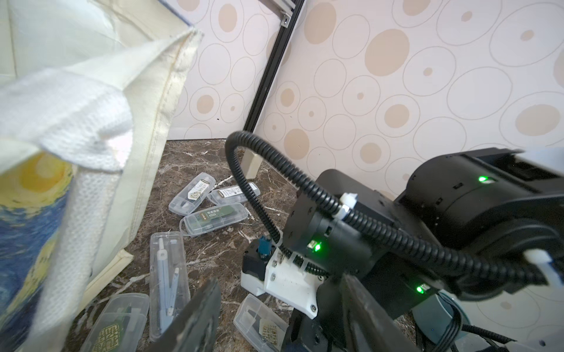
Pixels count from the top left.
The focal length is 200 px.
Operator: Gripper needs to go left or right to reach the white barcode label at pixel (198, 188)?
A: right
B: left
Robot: B: left
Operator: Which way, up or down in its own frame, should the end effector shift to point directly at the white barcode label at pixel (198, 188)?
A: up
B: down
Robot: B: down
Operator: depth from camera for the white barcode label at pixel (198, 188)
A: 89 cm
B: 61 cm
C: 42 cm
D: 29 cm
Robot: C: 42 cm
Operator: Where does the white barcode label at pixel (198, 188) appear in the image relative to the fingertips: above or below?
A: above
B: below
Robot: A: above
